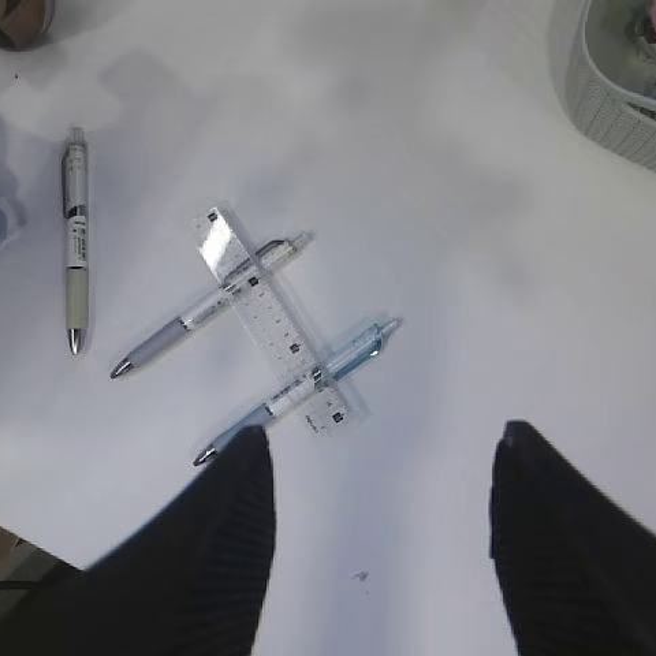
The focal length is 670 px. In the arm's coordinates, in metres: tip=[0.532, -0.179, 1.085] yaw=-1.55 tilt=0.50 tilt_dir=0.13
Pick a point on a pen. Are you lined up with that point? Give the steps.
Pen: pixel (371, 342)
Going straight down, the gripper lands at: (397, 374)
Gap right in the image ≈ -0.017 m
Gap up in the image ≈ 0.019 m
Image right, in the arm's axes = (cos(yaw), sin(yaw)) = (cos(-1.55), sin(-1.55)) = (0.021, -1.000)
Image up, in the arm's axes = (-sin(yaw), cos(yaw)) = (1.000, 0.021)
Move = gap right × image right + gap up × image up = -0.017 × (0.021, -1.000) + 0.019 × (1.000, 0.021) = (0.019, 0.017) m
Goal = tip + move = (0.532, -0.179) + (0.019, 0.017) = (0.551, -0.162) m
Length of the move = √(0.019² + 0.017²) = 0.025 m
Lined up (within 0.02 m)? 0.025 ≥ 0.02, so no
